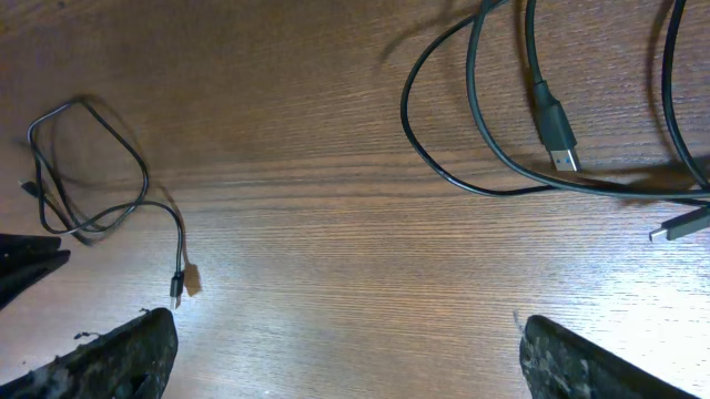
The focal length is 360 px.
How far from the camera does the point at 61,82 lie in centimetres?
30.5

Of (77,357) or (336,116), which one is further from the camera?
(336,116)

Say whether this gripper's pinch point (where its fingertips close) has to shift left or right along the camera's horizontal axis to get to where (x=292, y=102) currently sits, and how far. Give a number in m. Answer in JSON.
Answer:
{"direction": "left", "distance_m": 0.040}

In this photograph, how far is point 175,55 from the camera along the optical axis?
0.26 meters

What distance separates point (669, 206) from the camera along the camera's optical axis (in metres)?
0.19

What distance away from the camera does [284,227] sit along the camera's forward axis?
0.887 feet

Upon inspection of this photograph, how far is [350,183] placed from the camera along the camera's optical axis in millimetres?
243

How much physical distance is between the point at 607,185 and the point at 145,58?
32.0 centimetres

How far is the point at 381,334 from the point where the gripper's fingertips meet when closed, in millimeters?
187

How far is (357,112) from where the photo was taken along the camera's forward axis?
9.00 inches

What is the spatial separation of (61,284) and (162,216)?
0.19 m

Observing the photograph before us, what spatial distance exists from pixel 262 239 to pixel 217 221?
42 mm

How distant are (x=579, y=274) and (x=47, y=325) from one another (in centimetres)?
54.3

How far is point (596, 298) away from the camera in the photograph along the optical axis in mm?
212

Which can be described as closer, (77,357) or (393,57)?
(77,357)

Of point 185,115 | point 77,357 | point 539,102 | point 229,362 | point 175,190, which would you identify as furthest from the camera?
point 229,362

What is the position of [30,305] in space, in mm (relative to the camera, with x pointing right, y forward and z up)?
(-376, 417, -125)

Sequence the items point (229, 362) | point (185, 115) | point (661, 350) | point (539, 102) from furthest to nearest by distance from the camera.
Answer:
1. point (229, 362)
2. point (185, 115)
3. point (661, 350)
4. point (539, 102)

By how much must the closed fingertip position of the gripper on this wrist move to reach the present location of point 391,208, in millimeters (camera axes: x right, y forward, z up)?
(26, 144, 28)

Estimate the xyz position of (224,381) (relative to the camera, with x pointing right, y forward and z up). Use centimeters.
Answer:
(-12.1, 34.1, -17.5)

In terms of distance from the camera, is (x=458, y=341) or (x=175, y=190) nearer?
(x=458, y=341)

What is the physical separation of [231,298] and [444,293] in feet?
0.59

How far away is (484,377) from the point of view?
25.0 centimetres

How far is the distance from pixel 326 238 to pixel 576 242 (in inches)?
6.21

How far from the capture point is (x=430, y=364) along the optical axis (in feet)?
0.86

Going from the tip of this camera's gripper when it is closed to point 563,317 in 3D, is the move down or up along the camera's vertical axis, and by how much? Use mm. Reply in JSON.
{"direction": "down", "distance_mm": 39}

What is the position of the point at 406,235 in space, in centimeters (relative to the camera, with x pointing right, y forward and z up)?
(3.6, 24.0, -2.5)
